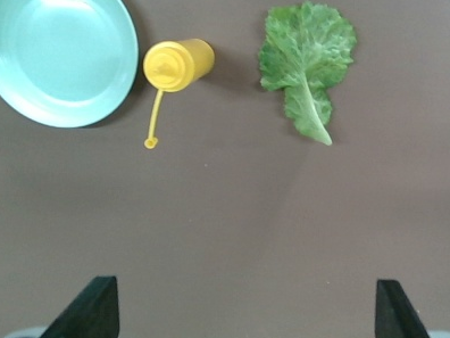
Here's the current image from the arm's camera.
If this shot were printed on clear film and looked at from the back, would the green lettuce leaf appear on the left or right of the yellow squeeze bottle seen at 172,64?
Left

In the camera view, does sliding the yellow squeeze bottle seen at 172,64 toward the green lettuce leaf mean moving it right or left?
Right

